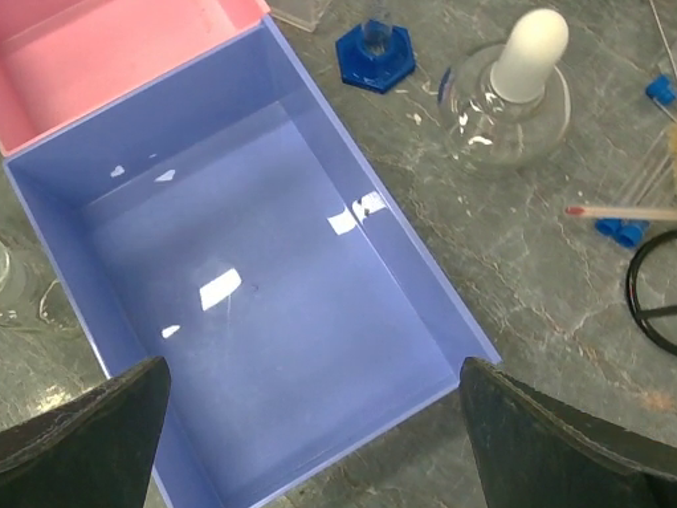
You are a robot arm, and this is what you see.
**Question:** Would the NumPy slice img[:, :img.shape[1] // 2] include the white stopper?
**Answer:** no

**Question:** Which side should I shove the white stopper from, left or right, so it slides out of the frame across the more distant side edge?
**Answer:** right

